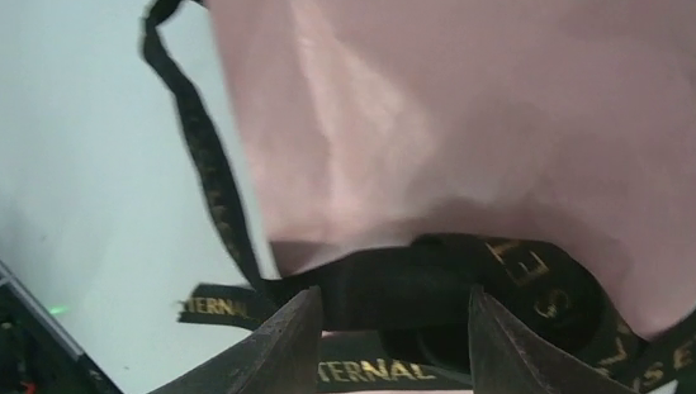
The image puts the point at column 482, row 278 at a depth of 15.0 centimetres.
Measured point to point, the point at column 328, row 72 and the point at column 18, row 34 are 32.3 centimetres apart.
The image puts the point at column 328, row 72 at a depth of 15.4 centimetres.
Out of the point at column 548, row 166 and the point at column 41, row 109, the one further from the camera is the point at column 41, row 109.
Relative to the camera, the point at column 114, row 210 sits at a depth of 36.4 centimetres.
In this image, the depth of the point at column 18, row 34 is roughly 38.7 centimetres.
